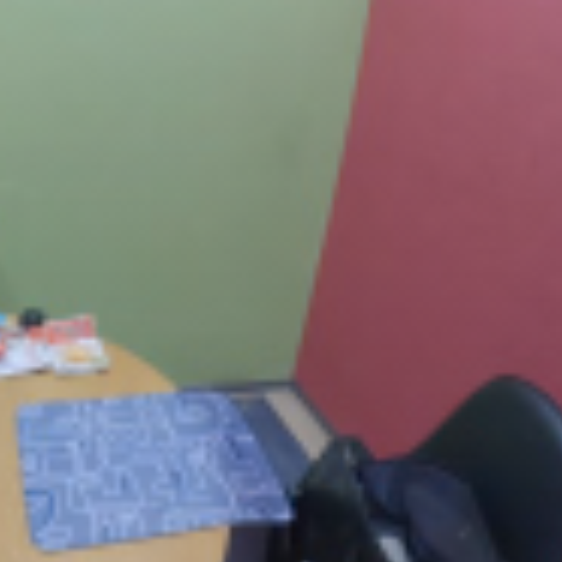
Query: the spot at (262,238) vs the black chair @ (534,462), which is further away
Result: The spot at (262,238) is more distant.
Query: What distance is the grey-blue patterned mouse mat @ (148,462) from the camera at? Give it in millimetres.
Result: Roughly 573 millimetres.
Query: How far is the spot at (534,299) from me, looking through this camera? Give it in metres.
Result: 1.193 metres, roughly.
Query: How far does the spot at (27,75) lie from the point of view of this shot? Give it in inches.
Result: It's 50.8 inches away.
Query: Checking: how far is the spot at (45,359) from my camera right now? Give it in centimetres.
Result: Looks like 72.4 centimetres.
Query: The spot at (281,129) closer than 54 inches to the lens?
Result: No
